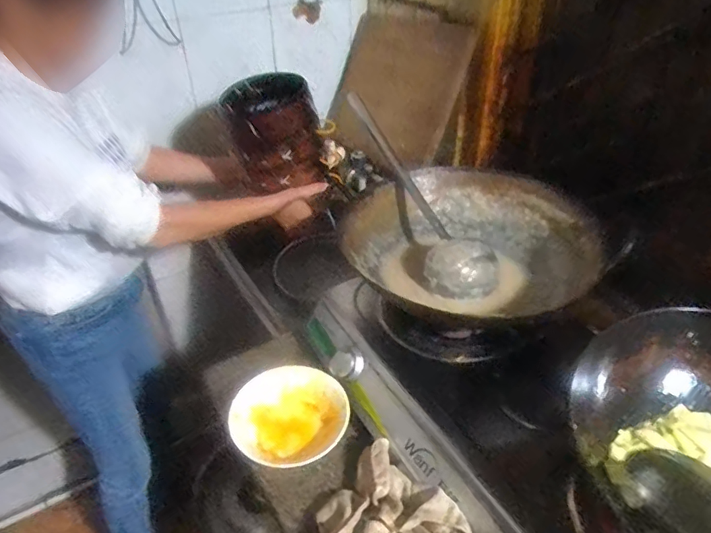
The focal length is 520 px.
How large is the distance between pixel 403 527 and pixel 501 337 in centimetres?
31.6

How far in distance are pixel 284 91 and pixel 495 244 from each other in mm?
492

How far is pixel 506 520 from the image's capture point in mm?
613

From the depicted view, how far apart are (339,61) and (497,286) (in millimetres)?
787

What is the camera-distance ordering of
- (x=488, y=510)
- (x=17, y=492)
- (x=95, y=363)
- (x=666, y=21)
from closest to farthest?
(x=488, y=510), (x=666, y=21), (x=95, y=363), (x=17, y=492)

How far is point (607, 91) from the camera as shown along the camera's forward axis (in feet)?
2.75

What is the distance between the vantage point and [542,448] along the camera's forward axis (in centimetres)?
75.7

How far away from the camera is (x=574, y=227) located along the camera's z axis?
2.736 ft

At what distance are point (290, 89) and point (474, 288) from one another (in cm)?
52.7

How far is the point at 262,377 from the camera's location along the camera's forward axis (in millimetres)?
820

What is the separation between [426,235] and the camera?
3.108 ft

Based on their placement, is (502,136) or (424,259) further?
(502,136)

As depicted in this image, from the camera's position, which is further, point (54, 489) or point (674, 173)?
point (54, 489)

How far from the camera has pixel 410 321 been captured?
84.2 cm

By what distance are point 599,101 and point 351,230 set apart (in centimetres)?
45.8

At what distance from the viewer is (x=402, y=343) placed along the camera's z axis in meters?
0.83

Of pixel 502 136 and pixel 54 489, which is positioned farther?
pixel 54 489

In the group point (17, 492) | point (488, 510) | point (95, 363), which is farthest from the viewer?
point (17, 492)

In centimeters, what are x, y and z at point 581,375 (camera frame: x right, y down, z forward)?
(25.4, 12.2, 58.3)

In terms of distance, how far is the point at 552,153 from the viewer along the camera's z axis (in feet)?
3.10

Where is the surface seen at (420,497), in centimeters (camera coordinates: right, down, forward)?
(8.2, 28.9, 64.8)

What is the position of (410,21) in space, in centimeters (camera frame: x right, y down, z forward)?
(12.1, -54.3, 115.7)

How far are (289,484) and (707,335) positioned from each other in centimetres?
58.6
